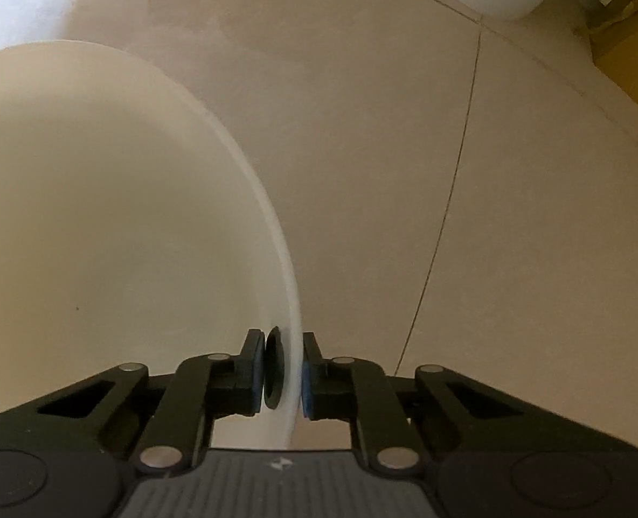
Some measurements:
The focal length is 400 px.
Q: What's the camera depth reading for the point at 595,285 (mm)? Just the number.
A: 484
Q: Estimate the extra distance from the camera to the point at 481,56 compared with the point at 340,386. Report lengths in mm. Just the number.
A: 404
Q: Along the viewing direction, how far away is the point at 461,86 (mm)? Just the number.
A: 483
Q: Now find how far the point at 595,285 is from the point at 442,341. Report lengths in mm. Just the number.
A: 271
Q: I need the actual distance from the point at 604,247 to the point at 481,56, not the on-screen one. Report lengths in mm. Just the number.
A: 327
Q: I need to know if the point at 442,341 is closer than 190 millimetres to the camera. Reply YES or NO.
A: NO
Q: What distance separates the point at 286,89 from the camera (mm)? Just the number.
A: 437
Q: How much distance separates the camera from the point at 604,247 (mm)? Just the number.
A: 496
